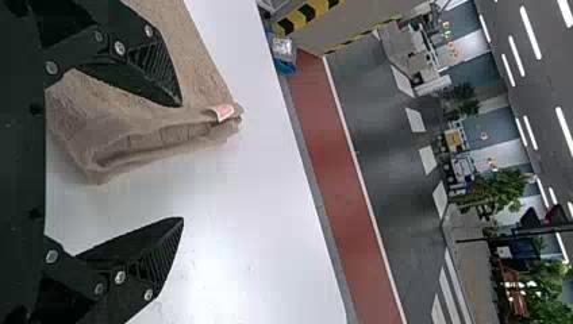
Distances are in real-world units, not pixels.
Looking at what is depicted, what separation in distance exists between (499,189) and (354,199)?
21.181 feet

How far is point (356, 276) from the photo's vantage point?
2393 mm

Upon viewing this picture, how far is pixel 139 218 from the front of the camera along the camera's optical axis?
0.22 metres

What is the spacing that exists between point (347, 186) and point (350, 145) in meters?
0.52

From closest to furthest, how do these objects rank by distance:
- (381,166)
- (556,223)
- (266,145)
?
(266,145)
(381,166)
(556,223)

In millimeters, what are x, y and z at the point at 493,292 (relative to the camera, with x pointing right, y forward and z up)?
(6058, 8672, -3931)

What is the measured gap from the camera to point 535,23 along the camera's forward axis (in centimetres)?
589.4

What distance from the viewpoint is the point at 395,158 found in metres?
4.36

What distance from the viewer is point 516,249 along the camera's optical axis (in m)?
9.97

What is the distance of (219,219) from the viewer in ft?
0.94

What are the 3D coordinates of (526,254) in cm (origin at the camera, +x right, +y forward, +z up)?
(798.4, 985.7, -318.3)

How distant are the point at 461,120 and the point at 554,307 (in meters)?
7.00

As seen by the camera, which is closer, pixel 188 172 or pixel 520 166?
pixel 188 172

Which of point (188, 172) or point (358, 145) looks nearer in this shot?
point (188, 172)

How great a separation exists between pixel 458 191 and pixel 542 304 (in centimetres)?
393.0

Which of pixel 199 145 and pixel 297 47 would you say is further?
pixel 297 47

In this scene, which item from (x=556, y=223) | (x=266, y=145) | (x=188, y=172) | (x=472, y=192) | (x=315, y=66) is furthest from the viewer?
(x=472, y=192)

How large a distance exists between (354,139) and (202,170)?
3024 mm

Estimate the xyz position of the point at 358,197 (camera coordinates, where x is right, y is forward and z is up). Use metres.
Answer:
(0.661, 2.858, -0.361)

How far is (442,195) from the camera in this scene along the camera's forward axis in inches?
267.64

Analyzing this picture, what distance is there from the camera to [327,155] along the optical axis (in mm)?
2568

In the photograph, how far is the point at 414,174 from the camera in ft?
16.52
